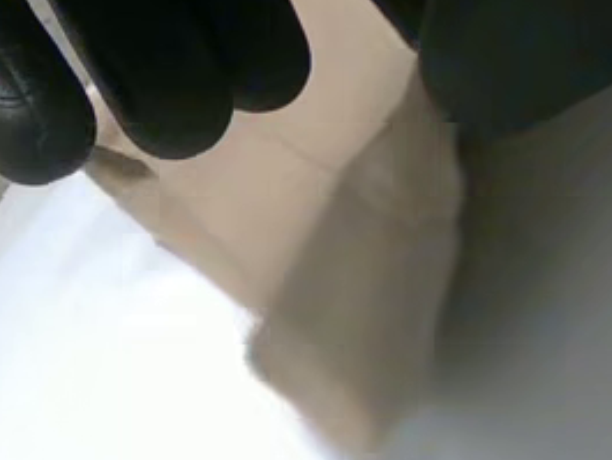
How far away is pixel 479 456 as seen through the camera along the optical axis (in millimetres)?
145

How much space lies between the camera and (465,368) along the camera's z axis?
0.158 m

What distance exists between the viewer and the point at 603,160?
16.2cm

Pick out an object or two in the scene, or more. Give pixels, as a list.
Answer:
- tan cloth [340, 255]

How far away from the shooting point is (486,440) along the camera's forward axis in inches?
5.73

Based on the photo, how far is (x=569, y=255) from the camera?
0.155 m

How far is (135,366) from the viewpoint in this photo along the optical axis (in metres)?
0.269

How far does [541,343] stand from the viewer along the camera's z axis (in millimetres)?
148

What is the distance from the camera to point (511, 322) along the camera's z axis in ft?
0.513
